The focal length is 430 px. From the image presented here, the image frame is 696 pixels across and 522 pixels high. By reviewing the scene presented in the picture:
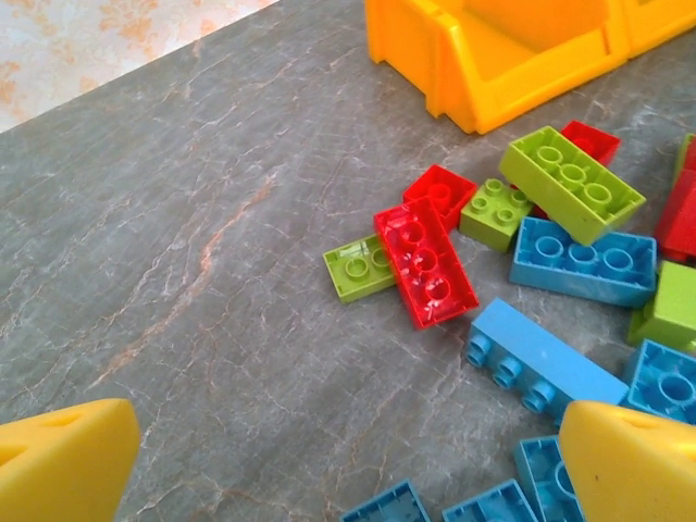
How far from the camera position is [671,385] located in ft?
0.594

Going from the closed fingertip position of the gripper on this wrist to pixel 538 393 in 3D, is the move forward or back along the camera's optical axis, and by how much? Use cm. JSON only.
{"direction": "forward", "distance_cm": 8.9}

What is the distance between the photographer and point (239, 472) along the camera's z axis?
0.672 feet

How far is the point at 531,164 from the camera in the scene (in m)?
0.220

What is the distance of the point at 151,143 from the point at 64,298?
150mm

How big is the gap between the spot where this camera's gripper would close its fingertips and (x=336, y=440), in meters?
0.124

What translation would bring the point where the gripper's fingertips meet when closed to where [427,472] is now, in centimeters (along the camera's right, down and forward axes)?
(3.7, 6.1, 9.9)

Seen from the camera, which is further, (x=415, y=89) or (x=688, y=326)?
(x=415, y=89)

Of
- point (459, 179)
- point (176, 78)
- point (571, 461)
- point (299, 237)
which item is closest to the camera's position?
point (571, 461)

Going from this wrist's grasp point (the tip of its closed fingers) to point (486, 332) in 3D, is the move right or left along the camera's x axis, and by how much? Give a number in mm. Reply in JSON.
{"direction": "right", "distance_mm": 63}

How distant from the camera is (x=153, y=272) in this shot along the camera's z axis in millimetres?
282

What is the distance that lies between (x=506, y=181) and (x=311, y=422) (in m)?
0.191

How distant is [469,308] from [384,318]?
48 millimetres

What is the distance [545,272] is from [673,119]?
0.172m

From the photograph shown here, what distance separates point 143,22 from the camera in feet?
1.427

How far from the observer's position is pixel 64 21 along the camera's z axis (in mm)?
401

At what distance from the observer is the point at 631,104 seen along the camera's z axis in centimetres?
29.9

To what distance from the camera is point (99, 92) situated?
42.1 centimetres

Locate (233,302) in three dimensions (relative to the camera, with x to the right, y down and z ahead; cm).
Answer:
(-6.6, 2.5, 25.9)

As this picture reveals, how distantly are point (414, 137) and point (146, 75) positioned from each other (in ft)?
0.947

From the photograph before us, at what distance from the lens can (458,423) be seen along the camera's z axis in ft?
0.662

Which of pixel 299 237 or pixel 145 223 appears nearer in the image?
pixel 299 237

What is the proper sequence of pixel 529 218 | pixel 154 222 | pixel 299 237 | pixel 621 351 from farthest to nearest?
pixel 154 222 → pixel 299 237 → pixel 529 218 → pixel 621 351

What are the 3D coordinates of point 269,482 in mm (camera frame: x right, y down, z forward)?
(-35, 104, 200)

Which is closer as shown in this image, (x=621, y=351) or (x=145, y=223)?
(x=621, y=351)

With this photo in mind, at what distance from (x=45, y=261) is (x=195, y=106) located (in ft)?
0.588

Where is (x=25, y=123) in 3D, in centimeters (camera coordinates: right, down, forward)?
(-30.8, -13.5, 41.1)
